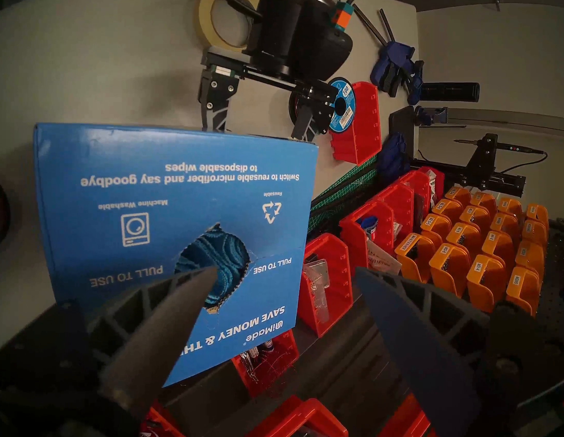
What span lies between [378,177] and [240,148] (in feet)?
2.15

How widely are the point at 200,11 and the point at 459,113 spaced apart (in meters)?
2.36

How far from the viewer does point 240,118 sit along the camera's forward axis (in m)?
0.40

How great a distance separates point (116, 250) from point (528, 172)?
2.02m

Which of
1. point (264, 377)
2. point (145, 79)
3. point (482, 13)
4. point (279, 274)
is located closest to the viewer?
point (279, 274)

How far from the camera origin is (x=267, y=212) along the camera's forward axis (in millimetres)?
186

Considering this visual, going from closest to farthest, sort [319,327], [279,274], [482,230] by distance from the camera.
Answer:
1. [279,274]
2. [319,327]
3. [482,230]

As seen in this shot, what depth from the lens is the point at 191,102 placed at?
0.35 m

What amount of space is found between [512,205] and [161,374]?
862mm

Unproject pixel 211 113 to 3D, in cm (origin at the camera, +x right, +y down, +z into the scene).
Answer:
(-6.4, -9.4, 21.7)

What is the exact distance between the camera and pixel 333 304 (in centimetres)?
49.8

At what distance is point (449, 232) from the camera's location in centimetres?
60.0

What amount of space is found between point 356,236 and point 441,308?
0.42 metres

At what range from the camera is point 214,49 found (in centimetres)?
19.0

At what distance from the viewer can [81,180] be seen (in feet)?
0.35

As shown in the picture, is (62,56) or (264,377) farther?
(264,377)

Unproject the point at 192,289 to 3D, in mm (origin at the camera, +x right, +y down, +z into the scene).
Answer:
(-35, 28, 97)

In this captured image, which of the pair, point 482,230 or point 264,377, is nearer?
point 264,377

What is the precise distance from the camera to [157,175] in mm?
131

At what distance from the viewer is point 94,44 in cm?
24.5

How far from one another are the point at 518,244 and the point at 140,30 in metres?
0.85

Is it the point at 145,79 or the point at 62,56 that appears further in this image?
the point at 145,79

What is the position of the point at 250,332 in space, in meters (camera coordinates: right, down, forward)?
(-0.026, 0.094, 0.206)
